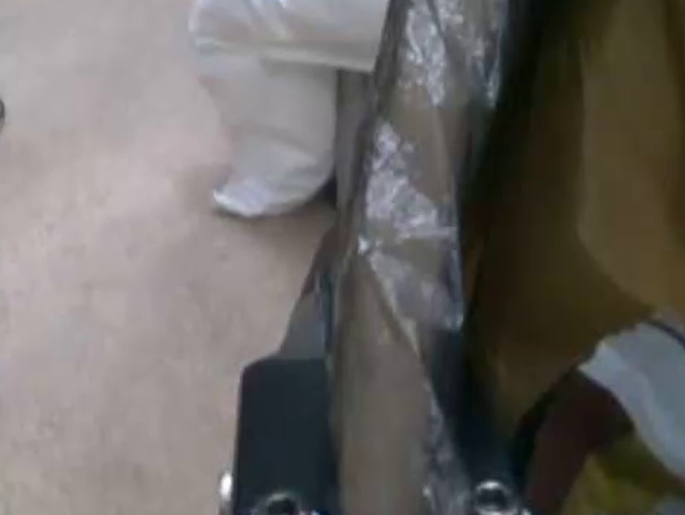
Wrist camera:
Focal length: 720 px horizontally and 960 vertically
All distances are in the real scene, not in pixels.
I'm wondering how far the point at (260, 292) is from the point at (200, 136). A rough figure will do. Roughly 32cm.
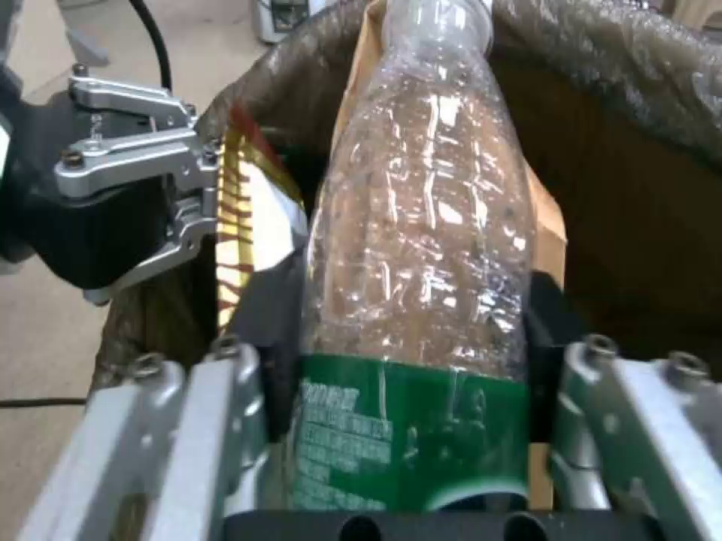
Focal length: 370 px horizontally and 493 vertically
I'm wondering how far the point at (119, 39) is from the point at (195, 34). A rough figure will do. Roughly 37cm.
